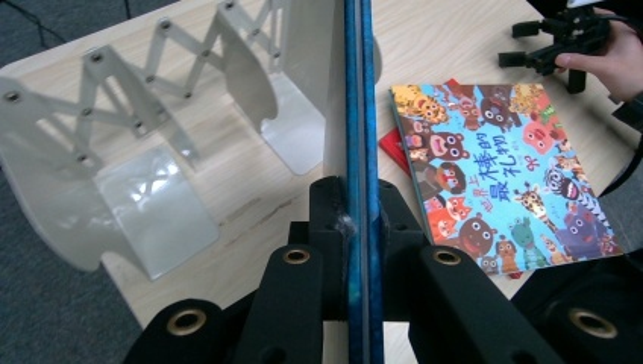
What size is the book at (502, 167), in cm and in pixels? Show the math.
Actual span ≈ 26.3 cm
Edge pixels: (481, 85), (530, 269)
Apparent span = √((530 - 481)² + (269 - 85)²) = 190 px
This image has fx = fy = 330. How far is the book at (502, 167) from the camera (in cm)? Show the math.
Distance = focal length · actual span / apparent span = 330 · 26.3 / 190 = 45.7 cm
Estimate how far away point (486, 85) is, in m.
0.488
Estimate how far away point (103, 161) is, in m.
0.367
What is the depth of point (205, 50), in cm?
33.7
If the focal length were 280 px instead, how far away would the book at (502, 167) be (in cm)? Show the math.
Distance = focal length · actual span / apparent span = 280 · 26.3 / 190 = 38.8 cm
